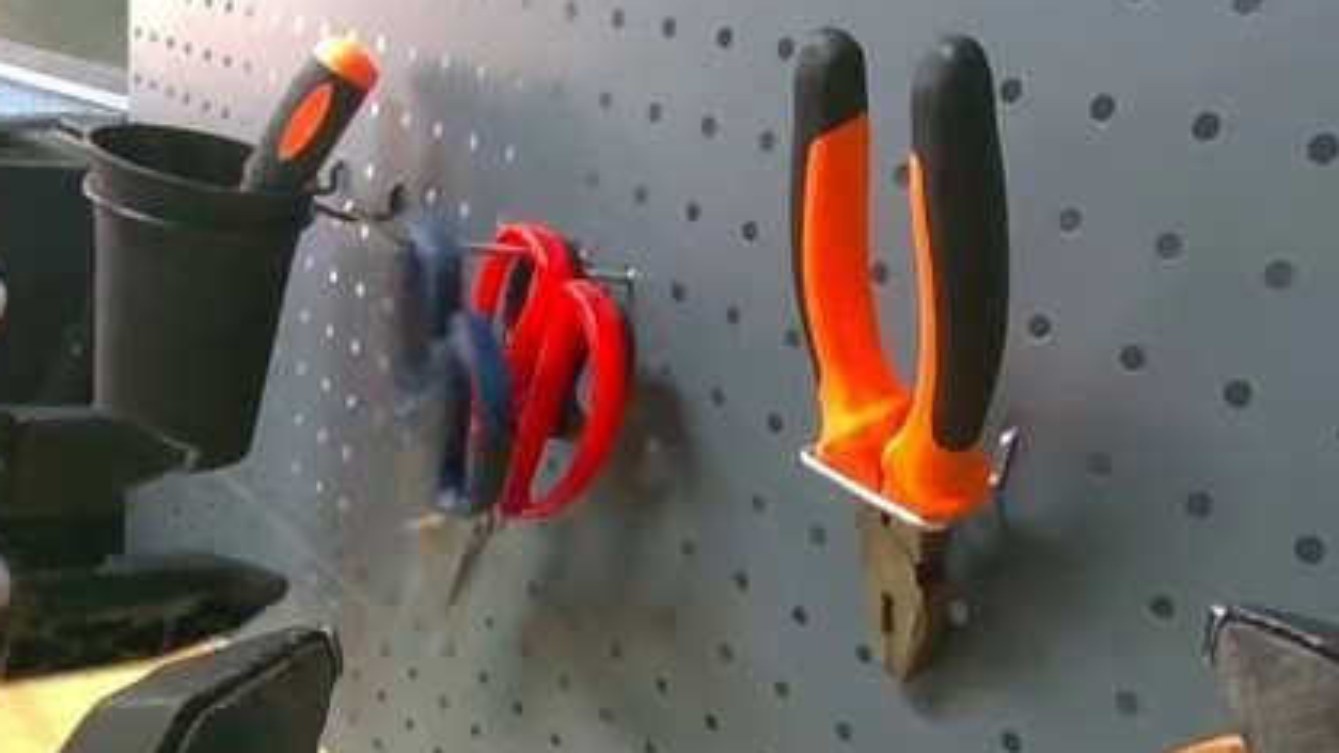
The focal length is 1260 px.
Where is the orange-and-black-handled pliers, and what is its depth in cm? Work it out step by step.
Pixel: (331, 88)
Edge pixels: (265, 190), (357, 43)
Size in pixels = √((357 - 265)² + (190 - 43)²) = 173 px
Real size ≈ 5.9 cm
Distance = focal length · real size / size in pixels = 1260 · 5.9 / 173 = 43.0 cm
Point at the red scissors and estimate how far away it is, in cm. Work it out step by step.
Pixel: (565, 331)
Edge pixels: (538, 224), (576, 497)
Size in pixels = √((576 - 538)² + (497 - 224)²) = 276 px
Real size ≈ 8.2 cm
Distance = focal length · real size / size in pixels = 1260 · 8.2 / 276 = 37.4 cm
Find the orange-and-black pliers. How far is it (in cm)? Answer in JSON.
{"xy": [901, 450], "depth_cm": 26.0}
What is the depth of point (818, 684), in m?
0.354
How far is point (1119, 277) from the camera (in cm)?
25.8
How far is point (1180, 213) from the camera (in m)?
0.247
